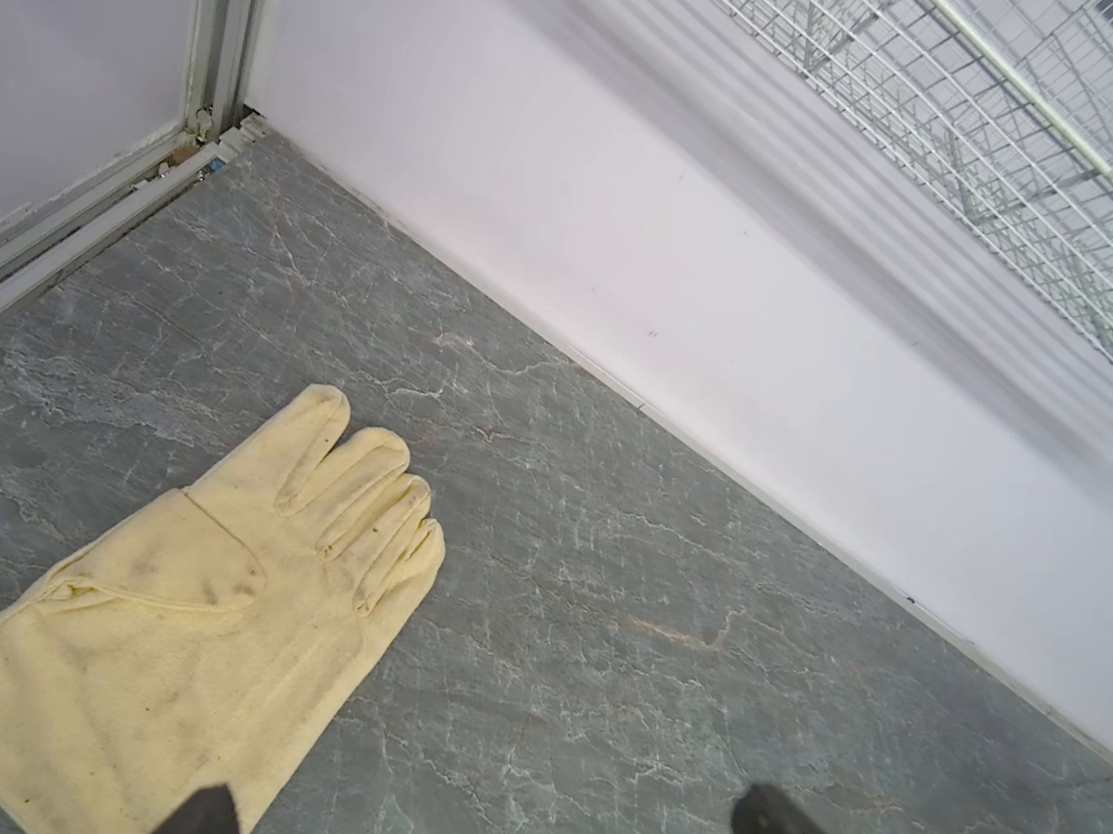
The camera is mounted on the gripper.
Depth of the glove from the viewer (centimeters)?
28.8 cm.
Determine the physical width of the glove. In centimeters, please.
13.5 cm.
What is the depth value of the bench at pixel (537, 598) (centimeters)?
40.2 cm.
